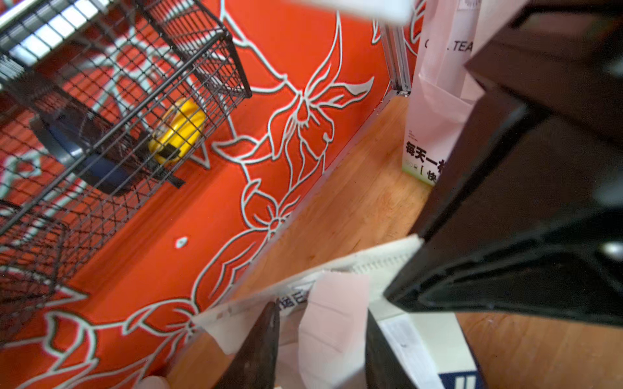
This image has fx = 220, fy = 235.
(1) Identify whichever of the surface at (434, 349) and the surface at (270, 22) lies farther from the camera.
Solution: surface at (270, 22)
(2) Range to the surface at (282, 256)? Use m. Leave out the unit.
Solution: 0.420
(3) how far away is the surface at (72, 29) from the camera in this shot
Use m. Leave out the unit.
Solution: 0.197
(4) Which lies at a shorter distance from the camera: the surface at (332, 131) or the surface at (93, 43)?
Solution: surface at (93, 43)
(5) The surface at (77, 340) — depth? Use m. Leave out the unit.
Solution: 0.319
